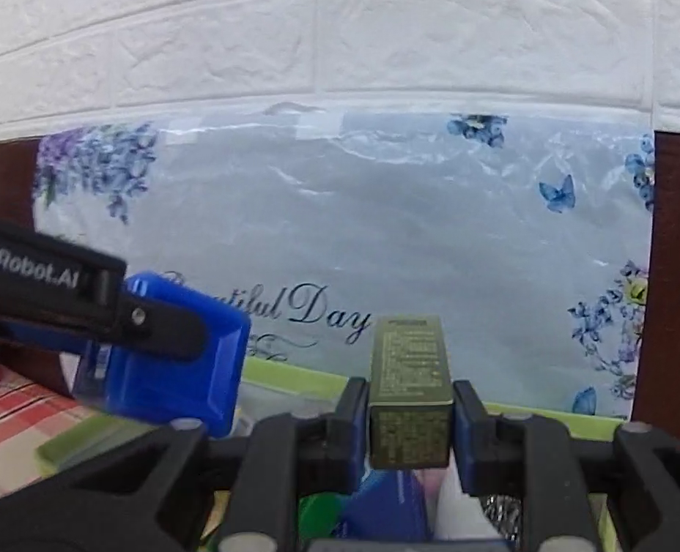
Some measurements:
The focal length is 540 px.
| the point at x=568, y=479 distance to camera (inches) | 2.8 |
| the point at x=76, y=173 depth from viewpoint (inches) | 16.1 |
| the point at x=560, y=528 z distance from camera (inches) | 2.3 |
